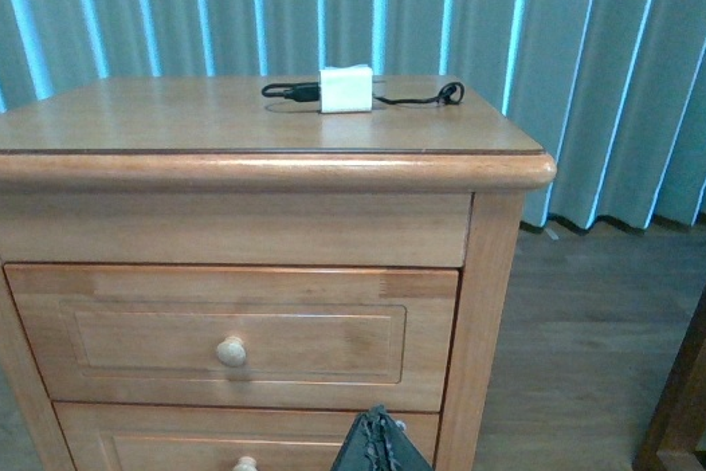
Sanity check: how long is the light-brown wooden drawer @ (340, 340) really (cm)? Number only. 36.1
